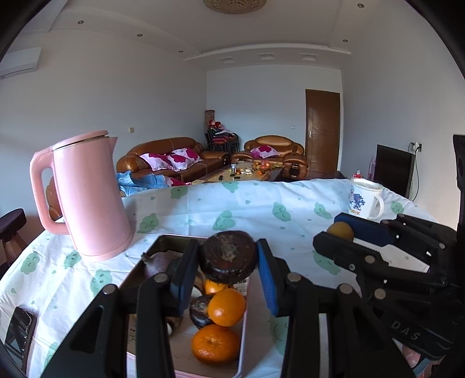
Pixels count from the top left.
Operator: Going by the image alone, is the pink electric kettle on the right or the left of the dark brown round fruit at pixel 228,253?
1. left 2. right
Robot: 1.
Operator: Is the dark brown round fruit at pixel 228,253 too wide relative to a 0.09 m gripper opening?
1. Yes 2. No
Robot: 2.
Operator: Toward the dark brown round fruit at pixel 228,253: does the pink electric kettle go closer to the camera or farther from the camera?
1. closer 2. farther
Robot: 1.
